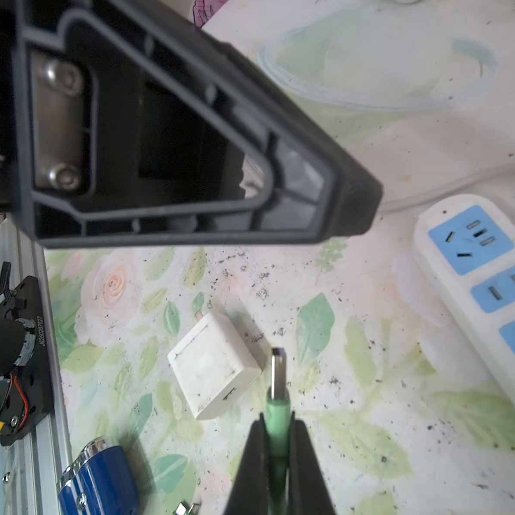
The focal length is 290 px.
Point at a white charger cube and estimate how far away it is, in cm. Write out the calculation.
Location: (216, 367)
Edges: (188, 332), (233, 401)
Span in the image = √((233 - 188)² + (401 - 332)²) = 82 px
Real span ≈ 6.1 cm
Distance = focal length · real span / span in the image = 290 · 6.1 / 82 = 21.6 cm
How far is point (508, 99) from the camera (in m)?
0.230
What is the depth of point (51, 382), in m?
0.329
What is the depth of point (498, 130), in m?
0.226
